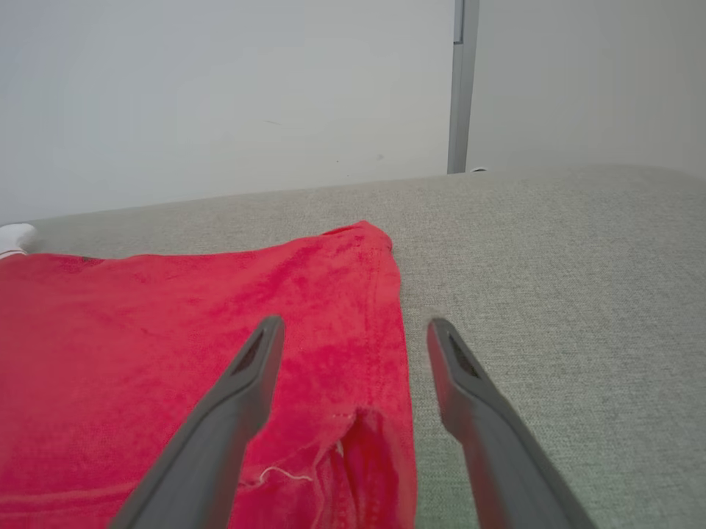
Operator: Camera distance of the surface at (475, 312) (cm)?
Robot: 17.9 centimetres.
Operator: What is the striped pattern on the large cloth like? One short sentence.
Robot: The large cloth isn't striped; it is plain red.
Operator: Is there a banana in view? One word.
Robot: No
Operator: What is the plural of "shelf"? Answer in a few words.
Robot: Shelves
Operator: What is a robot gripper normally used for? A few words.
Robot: Grasping and moving objects
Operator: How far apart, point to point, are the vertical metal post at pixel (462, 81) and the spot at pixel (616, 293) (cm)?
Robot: 41.8 centimetres.
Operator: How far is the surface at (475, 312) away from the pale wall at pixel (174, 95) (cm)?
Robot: 51.1 centimetres.
